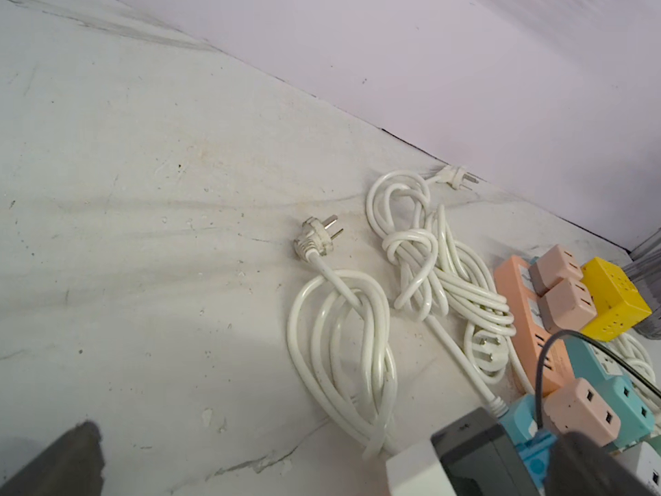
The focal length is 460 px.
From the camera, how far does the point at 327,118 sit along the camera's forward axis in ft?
1.916

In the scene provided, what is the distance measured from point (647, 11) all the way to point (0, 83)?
704 mm

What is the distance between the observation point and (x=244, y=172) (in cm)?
43.5

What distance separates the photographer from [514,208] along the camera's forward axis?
2.362ft

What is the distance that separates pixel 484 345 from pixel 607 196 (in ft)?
1.631

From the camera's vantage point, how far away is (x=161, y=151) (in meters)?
0.396

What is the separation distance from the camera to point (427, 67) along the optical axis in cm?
57.9

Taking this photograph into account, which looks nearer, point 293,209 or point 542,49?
point 293,209

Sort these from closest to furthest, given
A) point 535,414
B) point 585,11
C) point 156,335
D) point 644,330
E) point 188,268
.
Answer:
1. point 156,335
2. point 188,268
3. point 535,414
4. point 585,11
5. point 644,330

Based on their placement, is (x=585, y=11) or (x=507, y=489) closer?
(x=507, y=489)

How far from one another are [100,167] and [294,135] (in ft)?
0.737

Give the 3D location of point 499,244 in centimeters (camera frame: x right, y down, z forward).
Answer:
(22.6, -0.7, 62.0)

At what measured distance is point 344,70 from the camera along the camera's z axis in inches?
22.62

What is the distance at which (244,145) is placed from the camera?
46.0cm

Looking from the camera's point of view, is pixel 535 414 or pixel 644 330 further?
pixel 644 330

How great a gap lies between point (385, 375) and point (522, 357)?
17.5cm

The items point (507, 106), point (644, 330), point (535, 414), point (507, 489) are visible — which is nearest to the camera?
point (507, 489)

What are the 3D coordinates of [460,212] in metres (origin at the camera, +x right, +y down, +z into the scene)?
(0.174, -0.047, 0.617)

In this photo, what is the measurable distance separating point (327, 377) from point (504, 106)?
469mm

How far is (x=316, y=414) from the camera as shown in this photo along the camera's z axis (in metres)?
0.325

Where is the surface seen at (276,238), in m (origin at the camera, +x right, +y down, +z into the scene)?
(-0.048, -0.010, 0.406)

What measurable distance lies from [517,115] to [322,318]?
1.477 feet

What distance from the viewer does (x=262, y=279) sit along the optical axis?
37.0cm
